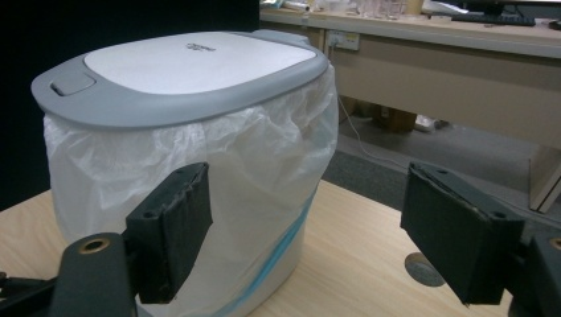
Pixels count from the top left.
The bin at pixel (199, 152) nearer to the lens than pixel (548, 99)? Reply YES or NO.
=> YES.
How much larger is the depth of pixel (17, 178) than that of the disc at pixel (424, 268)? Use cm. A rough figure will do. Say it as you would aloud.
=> Sixty-seven centimetres.
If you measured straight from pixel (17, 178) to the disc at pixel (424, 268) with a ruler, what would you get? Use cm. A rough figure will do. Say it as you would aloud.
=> One hundred thirty-two centimetres.
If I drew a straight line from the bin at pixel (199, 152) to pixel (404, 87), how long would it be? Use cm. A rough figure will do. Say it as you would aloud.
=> One hundred fifty-one centimetres.
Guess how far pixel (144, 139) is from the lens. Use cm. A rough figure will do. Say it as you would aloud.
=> Fifteen centimetres.
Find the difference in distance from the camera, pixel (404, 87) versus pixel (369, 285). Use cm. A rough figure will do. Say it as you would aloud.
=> One hundred twelve centimetres.
